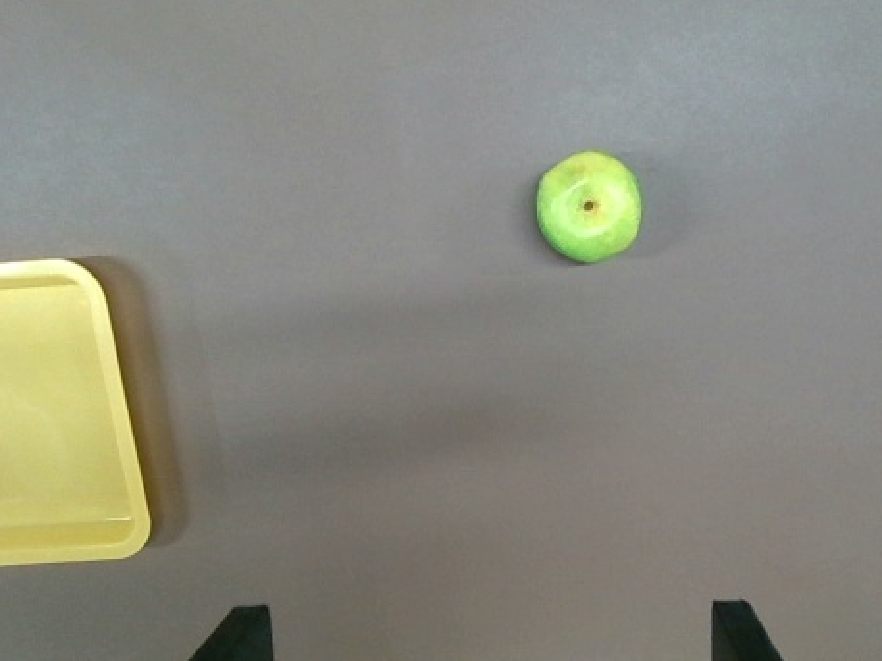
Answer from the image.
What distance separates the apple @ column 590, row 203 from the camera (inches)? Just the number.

20.8

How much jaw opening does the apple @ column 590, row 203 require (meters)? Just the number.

0.074

